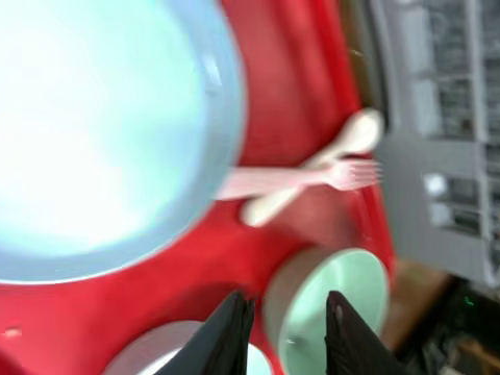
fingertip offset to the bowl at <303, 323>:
0.014 m right, then 0.173 m down, then 0.151 m forward.
